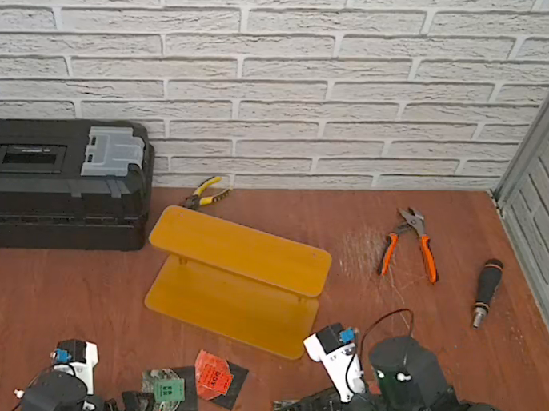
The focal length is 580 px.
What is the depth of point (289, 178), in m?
1.251
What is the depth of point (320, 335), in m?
0.730
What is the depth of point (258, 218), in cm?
119.0
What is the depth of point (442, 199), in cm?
123.2
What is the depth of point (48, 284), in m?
1.087
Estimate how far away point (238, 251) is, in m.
0.951
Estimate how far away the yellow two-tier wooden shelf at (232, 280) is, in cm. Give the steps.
Edge pixels: (217, 332), (248, 228)
Physical span ≈ 19.3 cm
Apparent span = √((248 − 217)² + (332 − 228)²) = 109 px
Distance from the camera = focal length × physical span ÷ apparent span = 580 × 19.3 ÷ 109 = 102.7 cm
